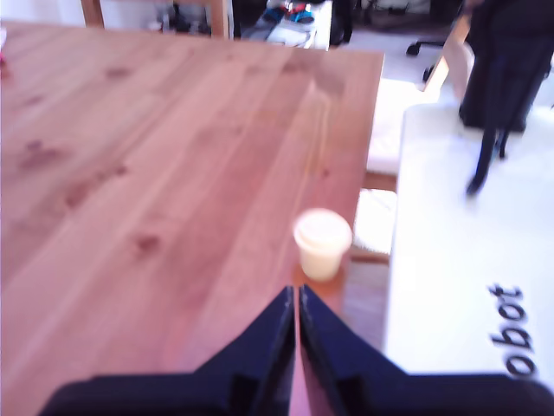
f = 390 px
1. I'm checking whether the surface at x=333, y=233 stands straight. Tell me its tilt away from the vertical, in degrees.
About 86 degrees
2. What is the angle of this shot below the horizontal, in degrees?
About 43 degrees
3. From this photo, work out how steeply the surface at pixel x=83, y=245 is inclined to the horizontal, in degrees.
About 0 degrees
